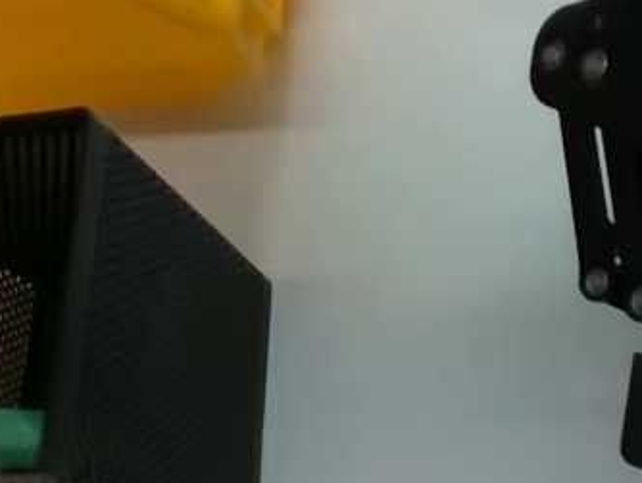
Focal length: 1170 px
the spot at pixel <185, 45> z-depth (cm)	30.2
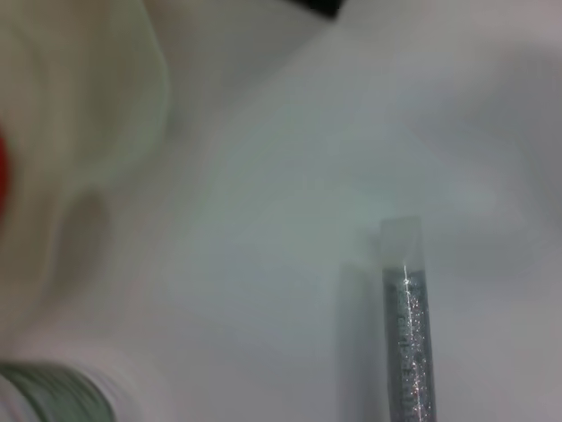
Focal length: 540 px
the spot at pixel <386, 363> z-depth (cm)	20.5
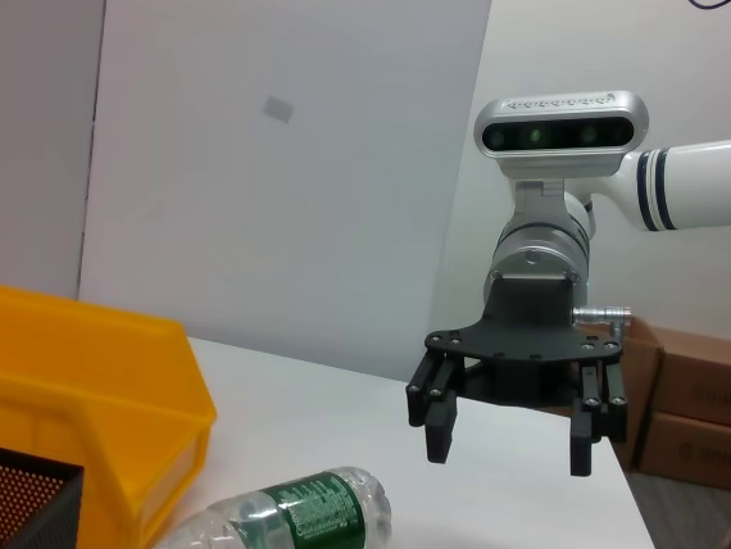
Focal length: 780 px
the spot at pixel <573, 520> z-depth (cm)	59.5
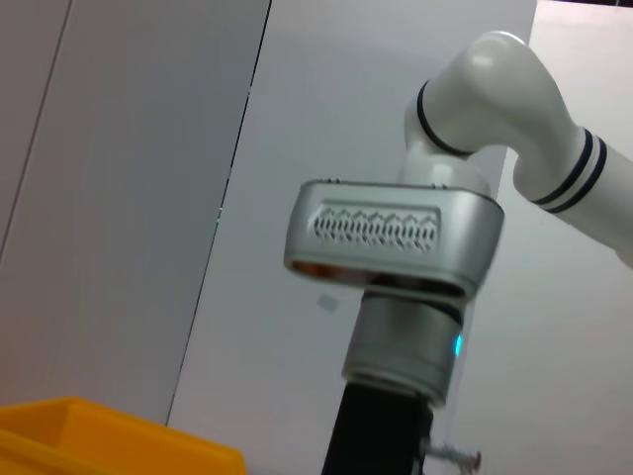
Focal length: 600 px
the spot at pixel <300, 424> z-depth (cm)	86.2
